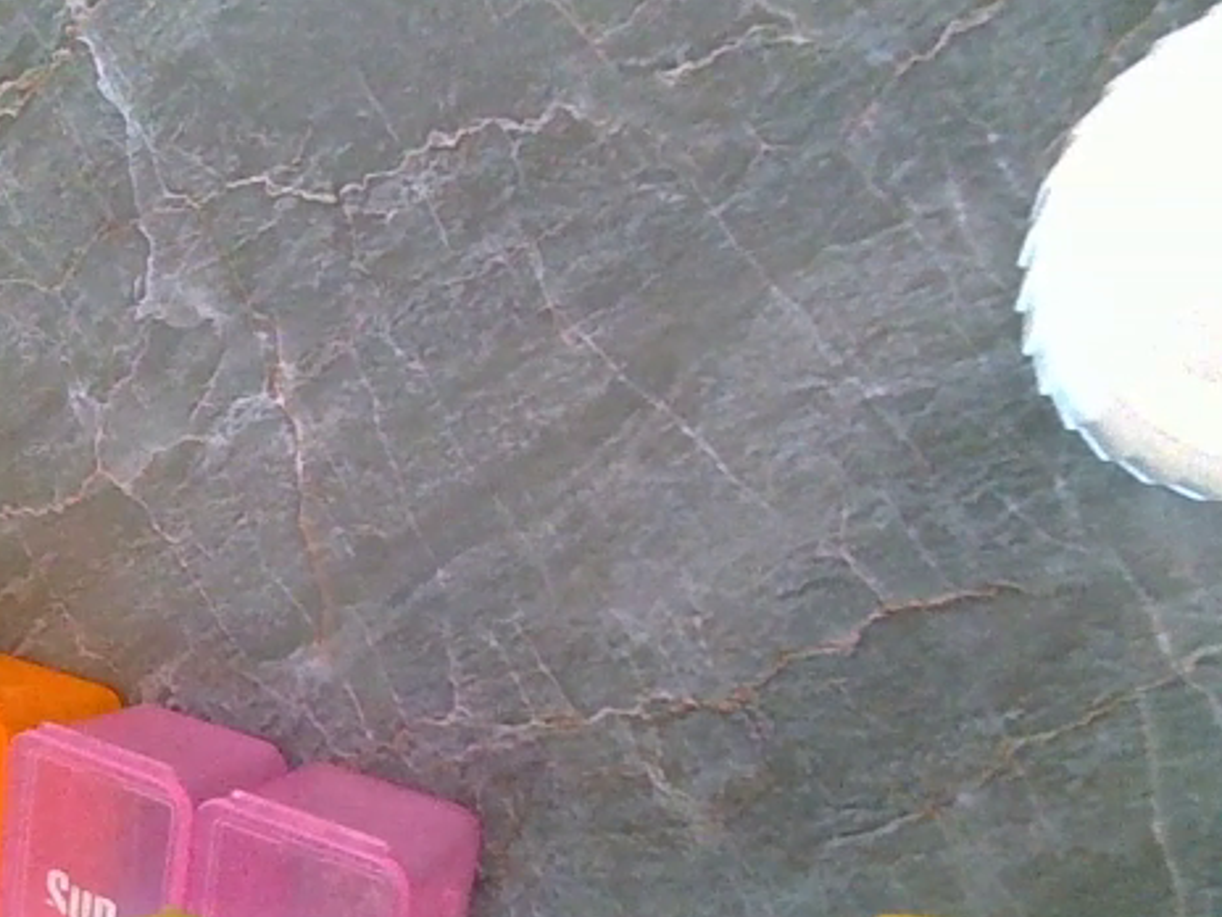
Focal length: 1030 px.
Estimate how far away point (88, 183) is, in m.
0.14
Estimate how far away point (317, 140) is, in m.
0.13
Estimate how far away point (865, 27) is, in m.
0.10
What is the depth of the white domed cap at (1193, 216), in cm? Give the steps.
True size ≈ 3.7 cm
Opposite edges: (1193, 25), (1193, 494)
Size in pixels = 494 - 25 = 469 px
Depth = focal length · true size / size in pixels = 1030 · 3.7 / 469 = 8.1 cm
